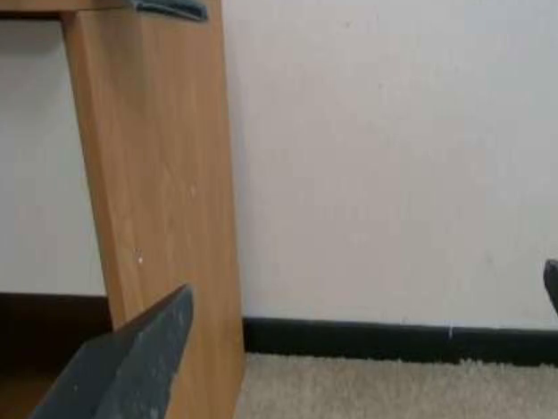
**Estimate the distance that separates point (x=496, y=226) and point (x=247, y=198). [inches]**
15.9 in

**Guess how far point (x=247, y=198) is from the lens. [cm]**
71.1 cm

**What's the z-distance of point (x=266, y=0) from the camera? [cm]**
62.4 cm

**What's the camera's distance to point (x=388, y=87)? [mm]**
633 mm

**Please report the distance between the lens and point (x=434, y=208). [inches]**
26.6 in

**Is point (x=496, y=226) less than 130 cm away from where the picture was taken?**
yes

